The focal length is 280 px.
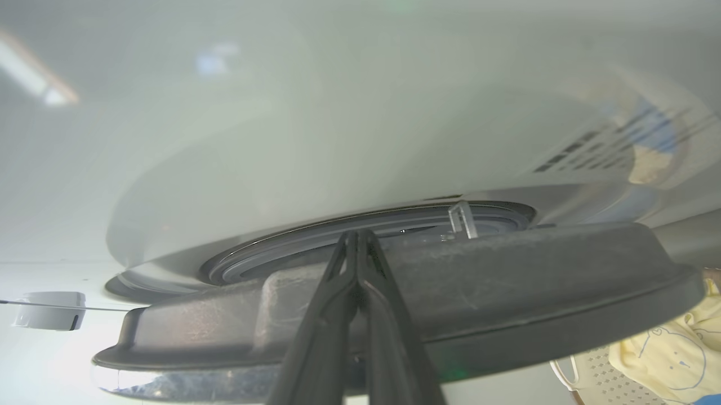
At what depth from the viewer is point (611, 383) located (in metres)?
0.410

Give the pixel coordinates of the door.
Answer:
(507,280)

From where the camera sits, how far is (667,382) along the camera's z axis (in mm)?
304
